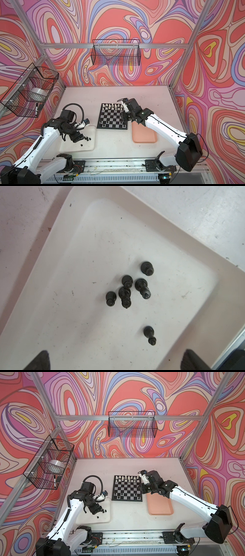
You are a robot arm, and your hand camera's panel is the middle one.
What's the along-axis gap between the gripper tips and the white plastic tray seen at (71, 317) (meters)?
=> 0.087
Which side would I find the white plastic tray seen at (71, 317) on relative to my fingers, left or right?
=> left
